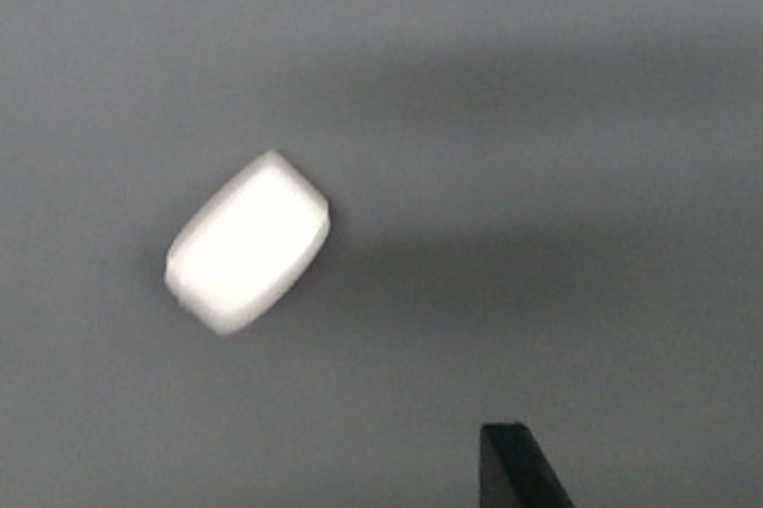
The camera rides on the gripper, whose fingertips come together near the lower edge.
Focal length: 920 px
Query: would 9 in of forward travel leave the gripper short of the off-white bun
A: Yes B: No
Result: B
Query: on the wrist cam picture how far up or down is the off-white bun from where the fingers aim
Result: Up 0.3 in.
